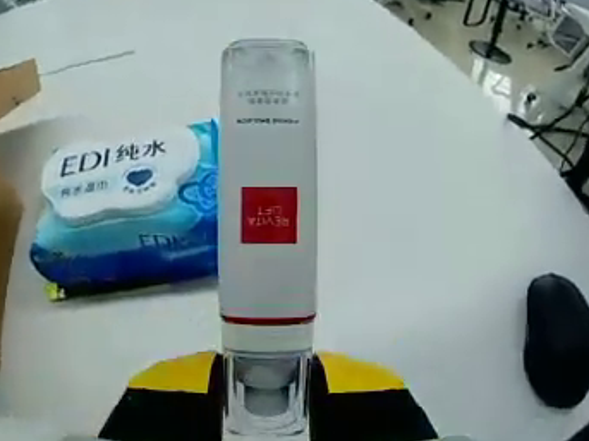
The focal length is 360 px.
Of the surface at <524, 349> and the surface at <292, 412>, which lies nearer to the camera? the surface at <292, 412>
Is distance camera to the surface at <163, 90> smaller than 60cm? yes
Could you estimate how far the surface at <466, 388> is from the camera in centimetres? 20.0cm
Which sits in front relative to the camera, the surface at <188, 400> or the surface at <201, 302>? the surface at <188, 400>
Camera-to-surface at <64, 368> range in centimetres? 18.8cm
